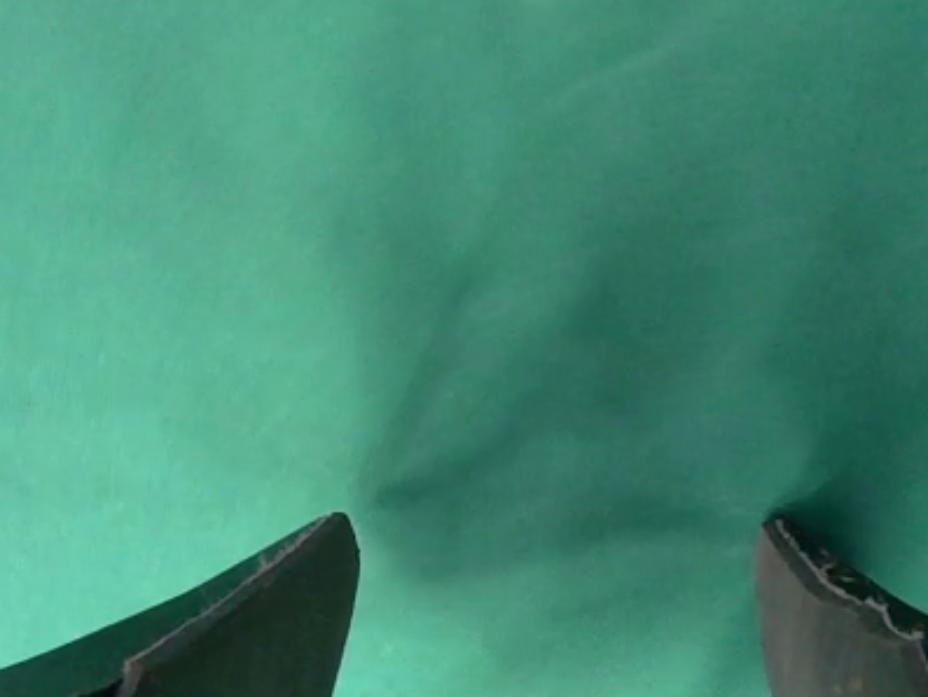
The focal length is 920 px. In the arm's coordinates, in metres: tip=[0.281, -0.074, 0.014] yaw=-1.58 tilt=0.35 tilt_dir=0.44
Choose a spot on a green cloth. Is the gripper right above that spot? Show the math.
Green cloth: pixel (555, 223)
Spot straight below the gripper: (562, 521)
Gap right in the picture ≈ 0.000 m
Gap up in the picture ≈ 0.053 m
Picture right, in the arm's axes = (cos(yaw), sin(yaw)) = (cos(-1.58), sin(-1.58)) = (-0.009, -1.000)
Picture up, in the arm's axes = (-sin(yaw), cos(yaw)) = (1.000, -0.009)
Move = gap right × picture right + gap up × picture up = 0.000 × (-0.009, -1.000) + 0.053 × (1.000, -0.009) = (0.053, 0.000) m
New position = tip + move = (0.281, -0.074) + (0.053, 0.000) = (0.334, -0.074) m
Length of the move = √(0.053² + 0.000²) = 0.053 m
Lined up (within 0.02 m)? 0.053 ≥ 0.02, so no
